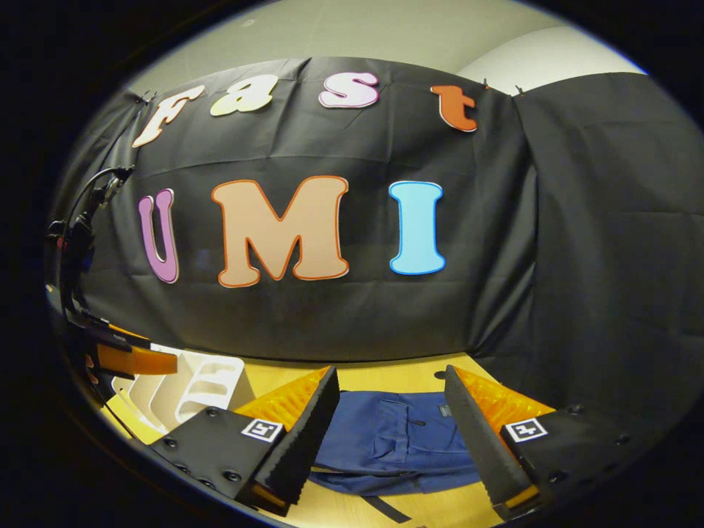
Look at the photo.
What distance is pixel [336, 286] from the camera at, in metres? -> Roughly 0.615 metres.
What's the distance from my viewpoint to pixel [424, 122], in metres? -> Close to 0.587 metres.
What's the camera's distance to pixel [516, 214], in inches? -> I'd estimate 24.6 inches.
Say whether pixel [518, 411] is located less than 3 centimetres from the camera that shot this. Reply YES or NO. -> NO.
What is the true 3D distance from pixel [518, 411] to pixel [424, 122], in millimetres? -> Straight line: 792 millimetres.
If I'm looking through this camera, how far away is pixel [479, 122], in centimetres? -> Its depth is about 60.1 centimetres.
